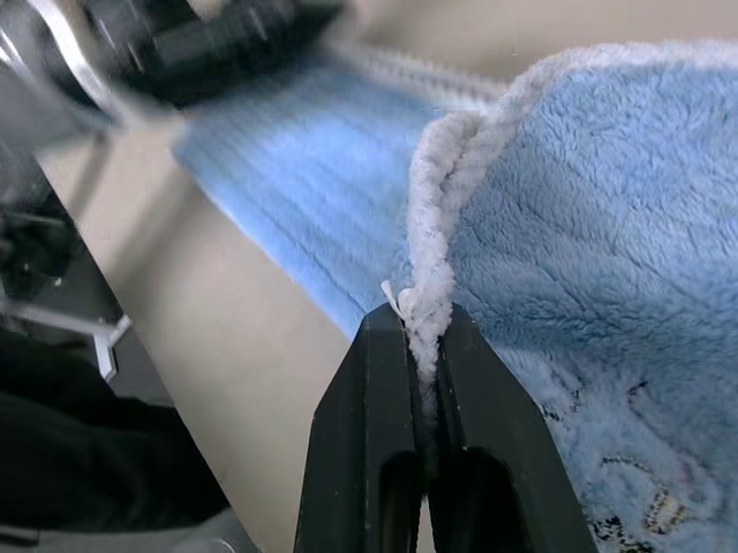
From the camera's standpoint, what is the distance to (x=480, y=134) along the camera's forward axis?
0.11 metres

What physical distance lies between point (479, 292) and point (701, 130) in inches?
2.31

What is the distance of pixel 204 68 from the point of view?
0.16 metres

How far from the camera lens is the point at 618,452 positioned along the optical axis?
87 mm

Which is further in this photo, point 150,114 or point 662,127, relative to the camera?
point 150,114

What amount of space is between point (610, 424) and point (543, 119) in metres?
0.07

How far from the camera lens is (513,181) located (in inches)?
4.47

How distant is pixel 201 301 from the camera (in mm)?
243

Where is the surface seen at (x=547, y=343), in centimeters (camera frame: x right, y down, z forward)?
(4.0, 1.5, 10.0)

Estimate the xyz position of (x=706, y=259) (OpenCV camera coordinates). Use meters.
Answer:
(0.068, -0.003, 0.089)

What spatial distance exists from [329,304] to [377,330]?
0.369 ft

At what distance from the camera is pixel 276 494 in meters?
0.18

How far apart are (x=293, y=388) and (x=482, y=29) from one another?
0.566 feet

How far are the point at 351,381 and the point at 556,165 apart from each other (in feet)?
0.25

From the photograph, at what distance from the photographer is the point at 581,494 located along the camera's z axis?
0.273 ft

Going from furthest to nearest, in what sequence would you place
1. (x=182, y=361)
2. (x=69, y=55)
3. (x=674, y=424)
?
1. (x=182, y=361)
2. (x=69, y=55)
3. (x=674, y=424)

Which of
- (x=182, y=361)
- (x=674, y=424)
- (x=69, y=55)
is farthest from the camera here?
(x=182, y=361)

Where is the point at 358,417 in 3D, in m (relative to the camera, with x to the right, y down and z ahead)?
(-0.001, 0.020, 0.064)

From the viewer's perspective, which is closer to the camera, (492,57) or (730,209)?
(730,209)

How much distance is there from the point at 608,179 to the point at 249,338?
0.16 meters

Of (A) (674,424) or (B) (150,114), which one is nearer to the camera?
(A) (674,424)

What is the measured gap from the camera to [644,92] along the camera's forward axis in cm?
10.4

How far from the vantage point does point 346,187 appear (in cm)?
18.8
